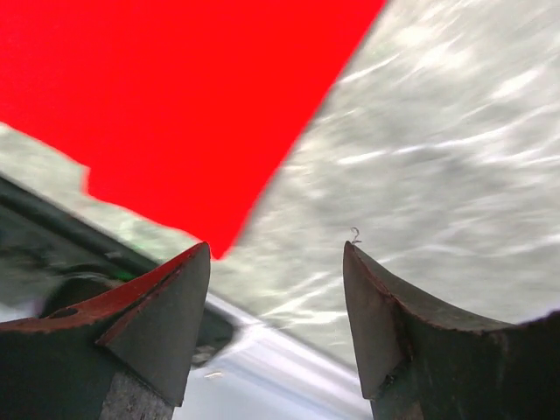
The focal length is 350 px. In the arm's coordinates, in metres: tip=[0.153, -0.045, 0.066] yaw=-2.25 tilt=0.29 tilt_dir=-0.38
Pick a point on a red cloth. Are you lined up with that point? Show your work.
Red cloth: pixel (184, 100)
Spot straight below the gripper: (288, 179)
Offset right in the image ≈ -0.053 m
Offset up in the image ≈ 0.047 m
Image right, in the arm's axes = (cos(yaw), sin(yaw)) = (cos(-2.25), sin(-2.25)) = (-0.628, -0.778)
Image up, in the arm's axes = (-sin(yaw), cos(yaw)) = (0.778, -0.628)
Move = offset right × image right + offset up × image up = -0.053 × (-0.628, -0.778) + 0.047 × (0.778, -0.628) = (0.070, 0.012) m
New position = tip + move = (0.153, -0.045) + (0.070, 0.012) = (0.223, -0.033) m
Length of the move = √(0.070² + 0.012²) = 0.071 m
Lined up (within 0.02 m)? 0.071 ≥ 0.02, so no
